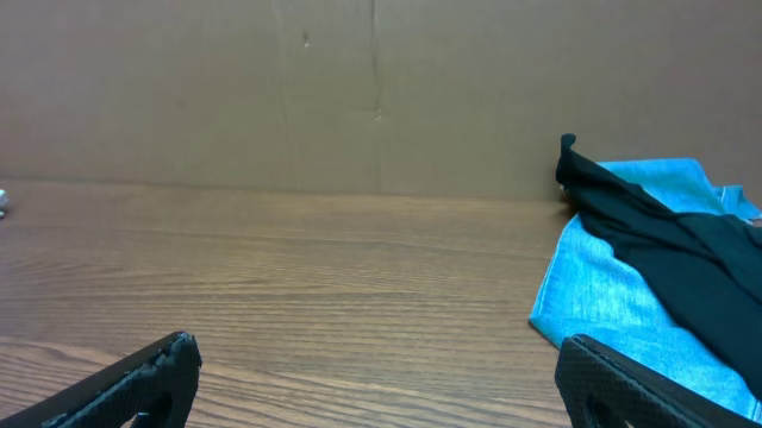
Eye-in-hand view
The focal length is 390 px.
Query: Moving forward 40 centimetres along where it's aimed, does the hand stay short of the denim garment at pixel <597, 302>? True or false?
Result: false
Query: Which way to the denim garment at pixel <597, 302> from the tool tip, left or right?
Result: right
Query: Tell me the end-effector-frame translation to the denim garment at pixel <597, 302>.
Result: right 21.2 centimetres; down 16.4 centimetres; forward 23.3 centimetres
